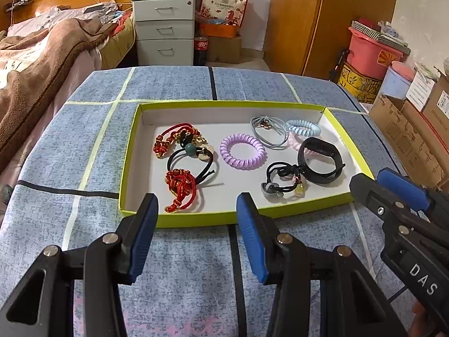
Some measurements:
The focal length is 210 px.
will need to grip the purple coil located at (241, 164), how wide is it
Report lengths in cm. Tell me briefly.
Approximately 5.5 cm.
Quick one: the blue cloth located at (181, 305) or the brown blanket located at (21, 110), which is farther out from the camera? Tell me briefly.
The brown blanket, I'd say.
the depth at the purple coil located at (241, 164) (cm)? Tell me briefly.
22.3 cm.
